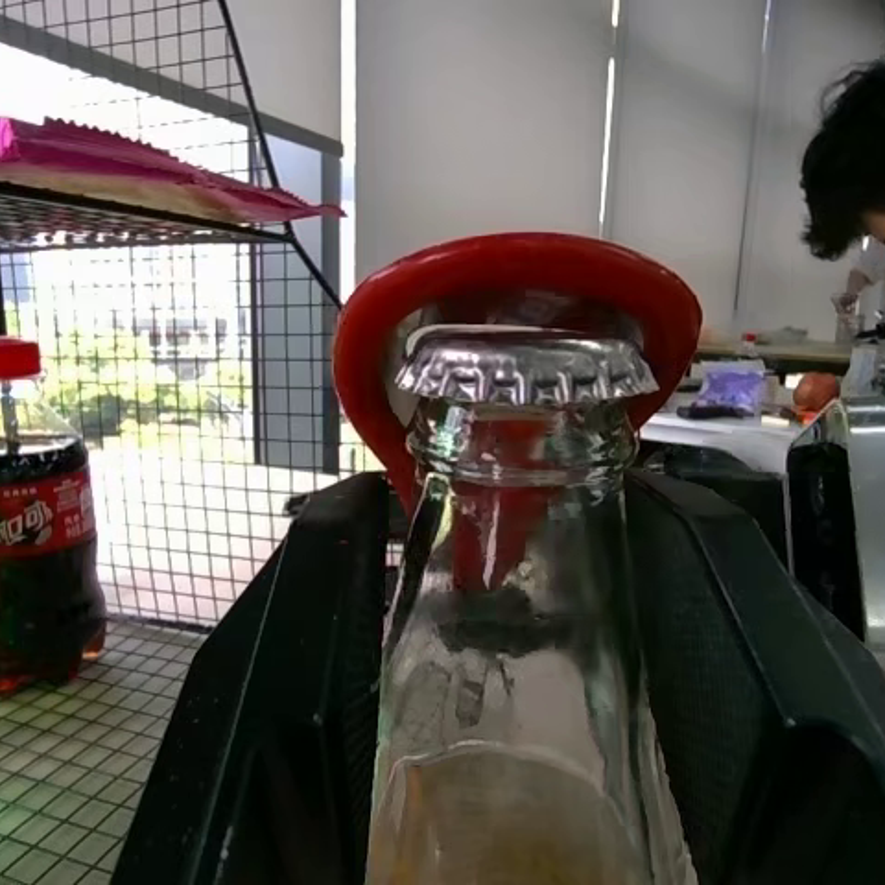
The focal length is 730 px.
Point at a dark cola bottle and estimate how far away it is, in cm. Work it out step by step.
Pixel: (24, 526)
Edges: (5, 338), (40, 681)
Apparent size = √((40 - 5)² + (681 - 338)²) = 345 px
Physical size ≈ 15.5 cm
Depth = focal length · physical size / apparent size = 730 · 15.5 / 345 = 32.8 cm
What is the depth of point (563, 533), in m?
0.09
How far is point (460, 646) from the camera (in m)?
0.09
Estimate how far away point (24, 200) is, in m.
0.22
